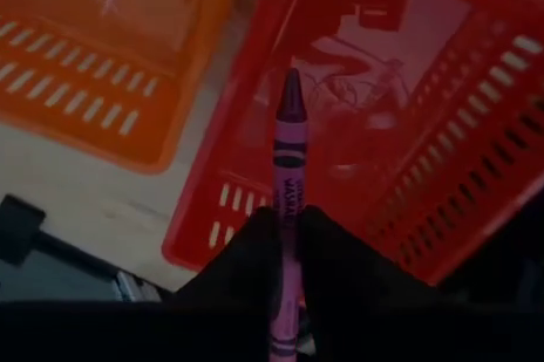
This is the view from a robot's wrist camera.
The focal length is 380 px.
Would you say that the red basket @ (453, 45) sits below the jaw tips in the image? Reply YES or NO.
NO.
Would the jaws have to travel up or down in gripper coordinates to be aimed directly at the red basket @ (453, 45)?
Go up.
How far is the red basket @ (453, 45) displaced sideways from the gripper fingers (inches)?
Best guess: 2.9 inches right.
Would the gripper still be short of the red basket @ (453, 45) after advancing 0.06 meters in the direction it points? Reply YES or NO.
YES.
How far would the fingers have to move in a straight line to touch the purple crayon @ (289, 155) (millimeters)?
22 millimeters in a straight line.
